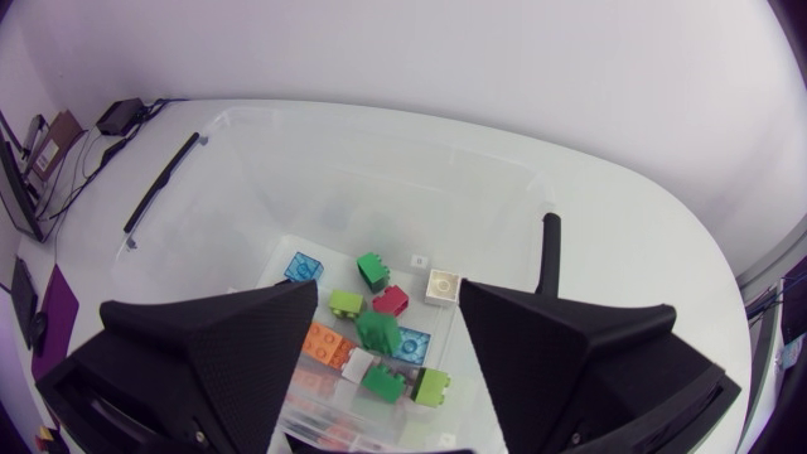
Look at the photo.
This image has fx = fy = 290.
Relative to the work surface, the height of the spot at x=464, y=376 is 0.0 centimeters.
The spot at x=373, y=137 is 17.1 centimeters above the work surface.
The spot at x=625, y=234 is 0.0 centimeters above the work surface.
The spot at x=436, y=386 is 6.7 centimeters above the work surface.
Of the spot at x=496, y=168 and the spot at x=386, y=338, the spot at x=386, y=338 is lower.
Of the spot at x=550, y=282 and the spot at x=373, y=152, the spot at x=550, y=282 is higher.
